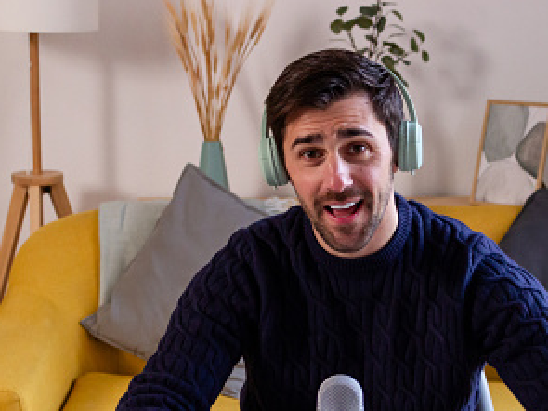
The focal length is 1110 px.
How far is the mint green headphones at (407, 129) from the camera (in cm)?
169.4
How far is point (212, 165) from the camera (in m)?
3.385
